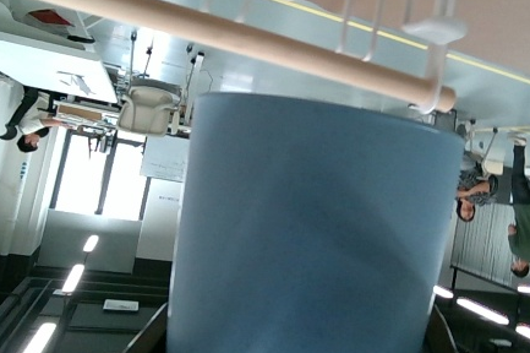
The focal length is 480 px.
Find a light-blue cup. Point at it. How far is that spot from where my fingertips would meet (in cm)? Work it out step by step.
Where the fingertips would meet: pixel (300, 318), depth ≈ 16.4 cm
Light-blue cup: pixel (317, 204), depth ≈ 10.1 cm
Ahead = object depth - fingertip depth = 10.1 - 16.4 = -6.3 cm
Right of the fingertips ≈ 0.8 cm
Down from the fingertips ≈ -4.8 cm
Straight-line distance = √(ahead² + right² + down²) = √((-6.3)² + 0.8² + (-4.8)²) = 8.0 cm
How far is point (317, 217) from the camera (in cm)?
10.1
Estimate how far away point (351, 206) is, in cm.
10.2
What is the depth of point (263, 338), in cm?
10.3
